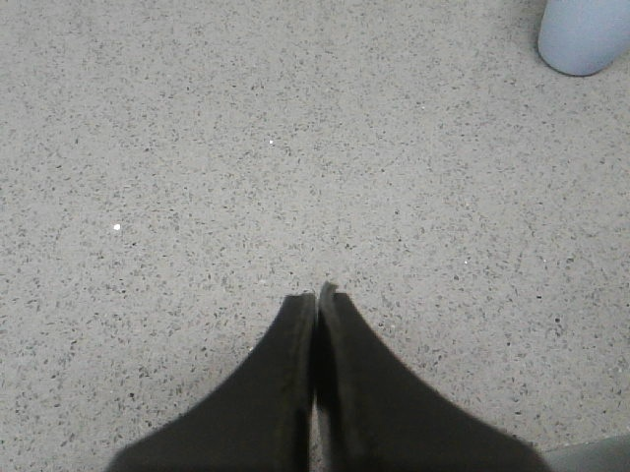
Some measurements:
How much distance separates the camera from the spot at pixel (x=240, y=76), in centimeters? About 36.4 centimeters.
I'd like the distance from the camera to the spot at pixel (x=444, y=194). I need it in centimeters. 32.0 centimeters, roughly.
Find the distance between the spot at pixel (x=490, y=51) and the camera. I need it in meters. 0.381 meters, roughly.
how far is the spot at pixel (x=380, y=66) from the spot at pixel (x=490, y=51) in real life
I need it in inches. About 3.5 inches, straight-line.
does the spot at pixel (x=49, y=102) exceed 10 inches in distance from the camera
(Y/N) Y.
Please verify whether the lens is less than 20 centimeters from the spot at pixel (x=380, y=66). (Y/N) N.
